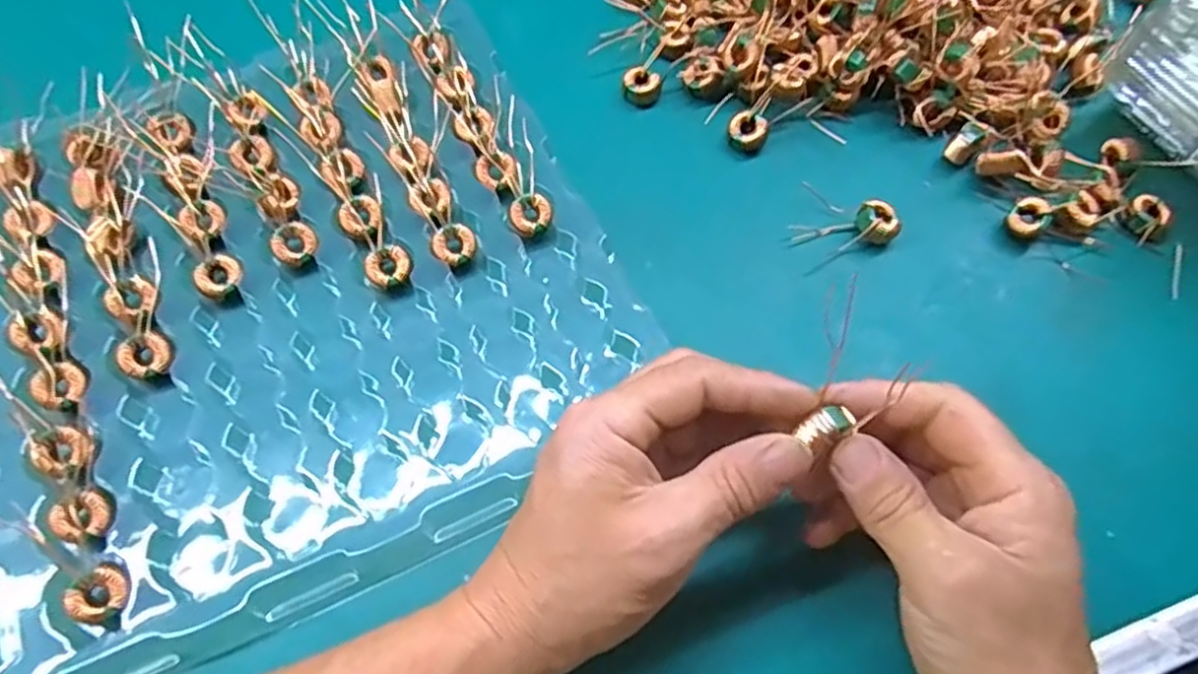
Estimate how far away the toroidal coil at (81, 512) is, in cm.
29.4
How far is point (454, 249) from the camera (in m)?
0.357
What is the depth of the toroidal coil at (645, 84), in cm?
42.5
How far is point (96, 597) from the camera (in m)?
0.278
